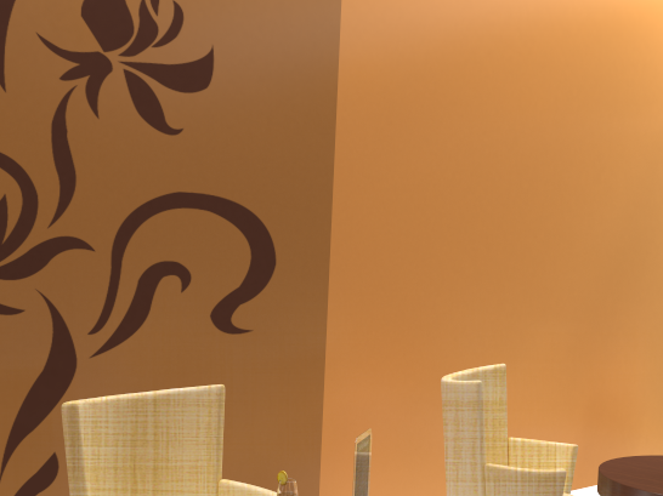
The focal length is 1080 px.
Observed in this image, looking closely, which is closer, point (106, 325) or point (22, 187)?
point (22, 187)

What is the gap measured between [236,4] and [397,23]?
3.23 ft

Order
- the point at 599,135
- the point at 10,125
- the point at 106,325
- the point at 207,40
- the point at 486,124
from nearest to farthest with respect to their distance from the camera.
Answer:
the point at 10,125
the point at 106,325
the point at 207,40
the point at 486,124
the point at 599,135

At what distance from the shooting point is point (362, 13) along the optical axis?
512cm

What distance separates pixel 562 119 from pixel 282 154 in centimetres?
212

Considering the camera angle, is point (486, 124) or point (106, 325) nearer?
point (106, 325)

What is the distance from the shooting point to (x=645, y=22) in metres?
6.77

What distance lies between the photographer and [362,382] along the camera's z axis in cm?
522

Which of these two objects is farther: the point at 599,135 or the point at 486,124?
the point at 599,135

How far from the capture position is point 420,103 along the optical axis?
5414 mm

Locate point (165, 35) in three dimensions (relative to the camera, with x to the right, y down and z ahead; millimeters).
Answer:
(-668, -856, 4388)

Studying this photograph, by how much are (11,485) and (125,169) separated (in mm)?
1289

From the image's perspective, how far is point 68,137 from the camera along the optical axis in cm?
411

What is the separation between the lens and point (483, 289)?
5.81m

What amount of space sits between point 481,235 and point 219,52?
191cm

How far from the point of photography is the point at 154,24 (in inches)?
171

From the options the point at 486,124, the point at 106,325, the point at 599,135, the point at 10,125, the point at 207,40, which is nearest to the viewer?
the point at 10,125

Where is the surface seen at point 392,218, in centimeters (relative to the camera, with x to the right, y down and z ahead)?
(30, -14, 531)

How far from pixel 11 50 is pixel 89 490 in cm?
161

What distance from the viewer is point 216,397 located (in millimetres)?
3915

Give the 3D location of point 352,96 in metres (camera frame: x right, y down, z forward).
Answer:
(0.10, -0.71, 5.10)

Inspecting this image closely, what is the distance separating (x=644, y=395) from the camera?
696cm

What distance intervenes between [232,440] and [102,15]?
187 cm
